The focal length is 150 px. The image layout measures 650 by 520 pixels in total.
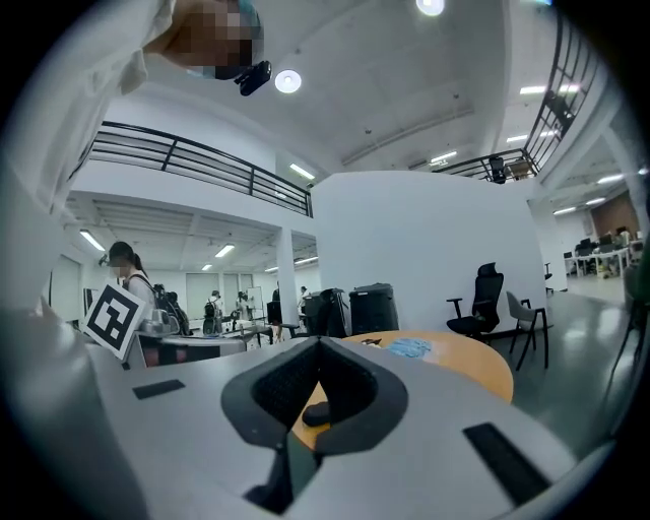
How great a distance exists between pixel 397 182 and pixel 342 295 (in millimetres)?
2175

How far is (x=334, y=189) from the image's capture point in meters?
3.112

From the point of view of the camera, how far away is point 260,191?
2.618 meters

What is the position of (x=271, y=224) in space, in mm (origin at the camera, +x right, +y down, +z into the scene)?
(-931, -612, 2568)

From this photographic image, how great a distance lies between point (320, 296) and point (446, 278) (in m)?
1.793

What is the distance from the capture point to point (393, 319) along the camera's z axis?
1762 millimetres

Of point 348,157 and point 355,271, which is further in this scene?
point 348,157

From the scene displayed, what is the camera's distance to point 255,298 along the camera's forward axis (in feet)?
17.148

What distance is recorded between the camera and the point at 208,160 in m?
1.993

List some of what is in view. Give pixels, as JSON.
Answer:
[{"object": "case", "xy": [316, 414]}]

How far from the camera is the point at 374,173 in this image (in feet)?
8.617

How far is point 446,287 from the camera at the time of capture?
6.021 feet

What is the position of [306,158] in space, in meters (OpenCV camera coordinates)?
(-0.515, -2.786, 3.770)

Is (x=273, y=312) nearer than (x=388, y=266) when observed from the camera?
No

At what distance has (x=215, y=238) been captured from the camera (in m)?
2.977

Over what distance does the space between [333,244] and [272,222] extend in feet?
3.985

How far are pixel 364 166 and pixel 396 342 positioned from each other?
6390 mm

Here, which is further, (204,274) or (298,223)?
(204,274)
